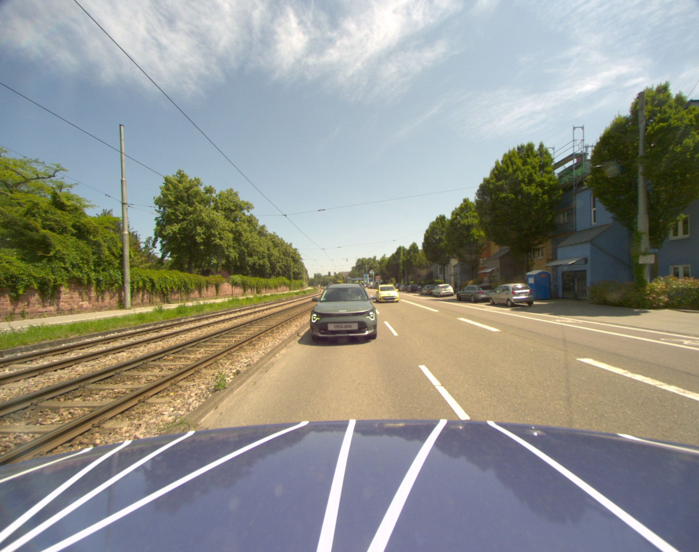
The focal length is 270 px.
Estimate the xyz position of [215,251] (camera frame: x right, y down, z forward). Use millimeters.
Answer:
(-16286, -2899, 33211)

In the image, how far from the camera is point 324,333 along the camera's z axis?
6609 mm

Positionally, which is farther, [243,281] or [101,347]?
[243,281]

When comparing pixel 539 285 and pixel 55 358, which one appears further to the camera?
pixel 539 285

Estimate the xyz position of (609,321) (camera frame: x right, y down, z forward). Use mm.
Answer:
(10979, 1936, 11089)

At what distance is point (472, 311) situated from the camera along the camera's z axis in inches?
602

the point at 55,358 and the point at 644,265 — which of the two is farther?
the point at 644,265

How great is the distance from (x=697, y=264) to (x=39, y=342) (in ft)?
91.0

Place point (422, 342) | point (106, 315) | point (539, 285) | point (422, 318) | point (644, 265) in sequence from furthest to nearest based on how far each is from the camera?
point (539, 285), point (106, 315), point (644, 265), point (422, 318), point (422, 342)

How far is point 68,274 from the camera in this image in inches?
552

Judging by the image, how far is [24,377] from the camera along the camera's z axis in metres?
5.61

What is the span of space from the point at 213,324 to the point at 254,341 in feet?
19.8

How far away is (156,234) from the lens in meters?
38.2

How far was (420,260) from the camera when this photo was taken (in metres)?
53.1

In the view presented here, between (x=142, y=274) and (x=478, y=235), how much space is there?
33.9 meters

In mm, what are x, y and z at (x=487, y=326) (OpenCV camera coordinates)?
(4927, 1807, 9438)

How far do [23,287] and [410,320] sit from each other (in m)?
16.8

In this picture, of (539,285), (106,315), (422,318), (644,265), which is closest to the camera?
(422,318)

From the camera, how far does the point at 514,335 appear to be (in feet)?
25.3

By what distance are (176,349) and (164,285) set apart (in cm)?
1642

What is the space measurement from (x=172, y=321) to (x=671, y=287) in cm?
2360

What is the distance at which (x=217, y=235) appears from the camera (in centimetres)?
3193

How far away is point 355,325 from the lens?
21.6 feet
